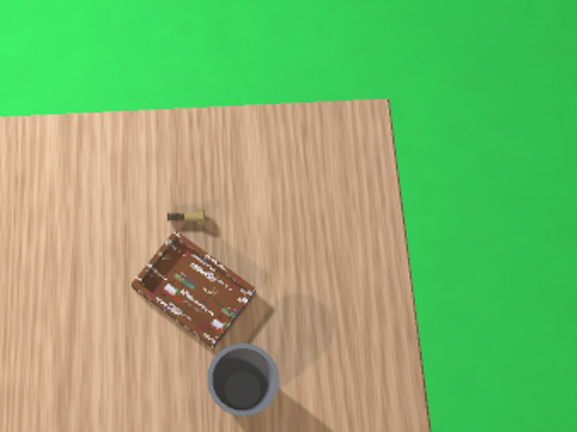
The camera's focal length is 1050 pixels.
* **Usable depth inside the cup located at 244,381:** 4.3 cm
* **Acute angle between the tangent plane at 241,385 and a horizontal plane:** 0 degrees
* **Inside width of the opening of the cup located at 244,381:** 4.9 cm
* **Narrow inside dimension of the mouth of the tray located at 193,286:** 5.2 cm
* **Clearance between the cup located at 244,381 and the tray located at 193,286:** 1.9 cm
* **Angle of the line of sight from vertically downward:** 20 degrees
